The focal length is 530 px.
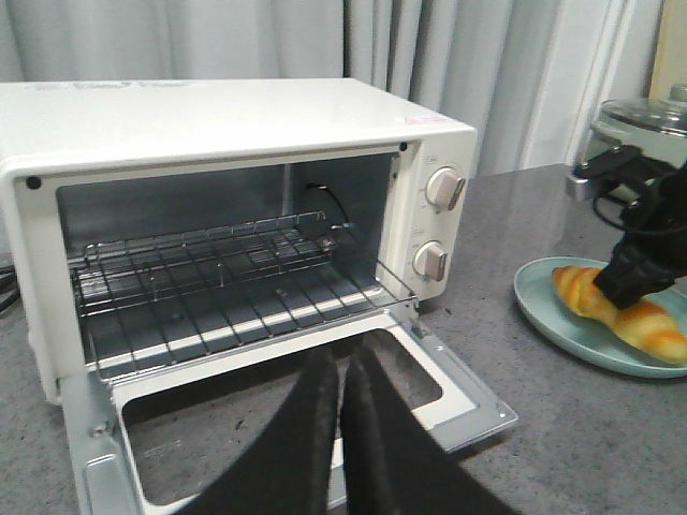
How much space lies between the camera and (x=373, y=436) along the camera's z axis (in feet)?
0.255

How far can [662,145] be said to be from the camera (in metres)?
0.804

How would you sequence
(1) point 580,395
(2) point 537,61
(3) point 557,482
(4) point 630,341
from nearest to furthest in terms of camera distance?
(3) point 557,482
(1) point 580,395
(4) point 630,341
(2) point 537,61

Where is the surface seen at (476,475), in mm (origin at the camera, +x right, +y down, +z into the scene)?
(93, 170, 378)

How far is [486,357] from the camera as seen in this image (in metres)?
0.493

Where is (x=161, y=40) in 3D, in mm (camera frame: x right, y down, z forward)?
(-203, -218, 594)

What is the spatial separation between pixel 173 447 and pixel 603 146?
0.800 m

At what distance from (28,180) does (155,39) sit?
13.63 inches

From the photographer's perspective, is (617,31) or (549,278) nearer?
(549,278)

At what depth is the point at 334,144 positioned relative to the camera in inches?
15.01

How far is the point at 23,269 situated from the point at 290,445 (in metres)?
0.299

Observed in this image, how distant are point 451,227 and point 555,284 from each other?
0.568 ft

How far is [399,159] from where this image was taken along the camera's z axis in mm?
442

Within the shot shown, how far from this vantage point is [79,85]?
0.447 metres

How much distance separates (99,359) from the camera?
1.258 ft

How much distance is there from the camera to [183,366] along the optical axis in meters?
0.390

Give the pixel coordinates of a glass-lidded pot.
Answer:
[644, 118]

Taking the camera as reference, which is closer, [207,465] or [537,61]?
[207,465]
